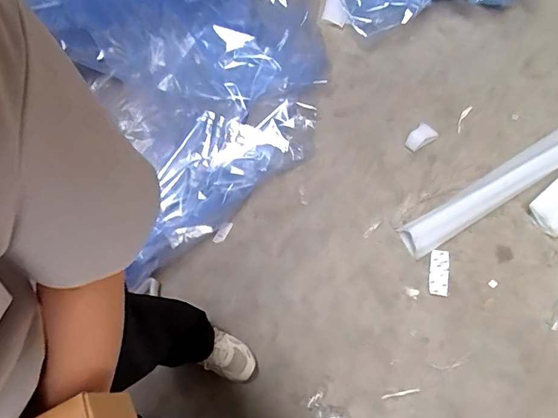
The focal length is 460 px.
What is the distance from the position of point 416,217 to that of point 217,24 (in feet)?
2.965

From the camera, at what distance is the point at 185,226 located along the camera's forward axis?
1.340 metres

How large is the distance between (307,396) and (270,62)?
101.7 cm

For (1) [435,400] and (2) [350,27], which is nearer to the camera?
(1) [435,400]

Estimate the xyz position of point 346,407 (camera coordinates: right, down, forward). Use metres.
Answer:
(0.171, 0.504, 1.153)

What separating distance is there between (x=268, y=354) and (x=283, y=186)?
478 millimetres

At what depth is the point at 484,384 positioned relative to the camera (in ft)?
3.617

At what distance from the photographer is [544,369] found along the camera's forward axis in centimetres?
108.7

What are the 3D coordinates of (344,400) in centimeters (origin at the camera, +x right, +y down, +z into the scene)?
(16.7, 48.9, 116.3)

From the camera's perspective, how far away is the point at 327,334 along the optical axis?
1.193 metres

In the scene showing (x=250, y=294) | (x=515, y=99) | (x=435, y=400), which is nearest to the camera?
(x=435, y=400)

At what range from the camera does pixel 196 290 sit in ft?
4.224

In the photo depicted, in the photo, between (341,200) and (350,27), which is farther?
(350,27)

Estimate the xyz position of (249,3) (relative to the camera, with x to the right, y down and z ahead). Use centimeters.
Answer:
(-9.6, -68.3, 153.0)

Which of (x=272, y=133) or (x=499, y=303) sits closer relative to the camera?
(x=499, y=303)

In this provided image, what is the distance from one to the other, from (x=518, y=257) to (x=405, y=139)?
18.34 inches

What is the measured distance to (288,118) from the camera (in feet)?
4.725

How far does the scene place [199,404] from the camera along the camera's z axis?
122.2 centimetres

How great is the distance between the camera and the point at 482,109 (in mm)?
1415

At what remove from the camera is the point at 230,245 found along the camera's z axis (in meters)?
1.328

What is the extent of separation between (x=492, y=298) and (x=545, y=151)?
0.461 metres

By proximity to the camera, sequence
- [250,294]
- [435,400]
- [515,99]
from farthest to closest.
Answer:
1. [515,99]
2. [250,294]
3. [435,400]

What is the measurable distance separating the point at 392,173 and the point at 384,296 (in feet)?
1.208
